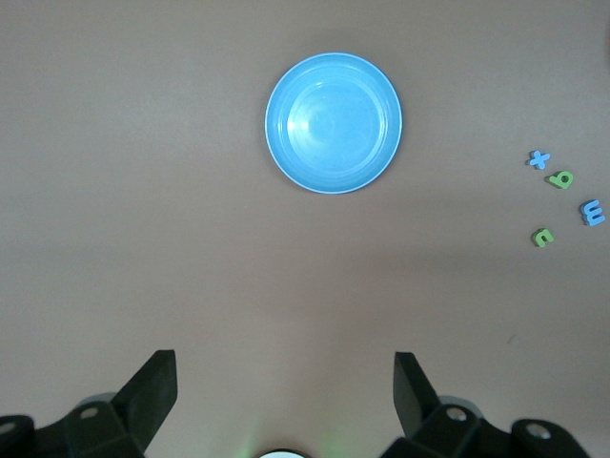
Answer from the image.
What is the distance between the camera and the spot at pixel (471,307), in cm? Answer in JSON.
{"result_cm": 61.4}
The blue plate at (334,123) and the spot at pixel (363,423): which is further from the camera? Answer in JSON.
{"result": "spot at pixel (363,423)"}
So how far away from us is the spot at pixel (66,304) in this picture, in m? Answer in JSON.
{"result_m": 0.647}
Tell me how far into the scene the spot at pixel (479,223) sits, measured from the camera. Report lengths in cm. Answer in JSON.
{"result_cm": 58.3}
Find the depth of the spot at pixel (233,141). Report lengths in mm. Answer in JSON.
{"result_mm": 573}
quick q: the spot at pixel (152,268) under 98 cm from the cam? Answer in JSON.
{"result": true}
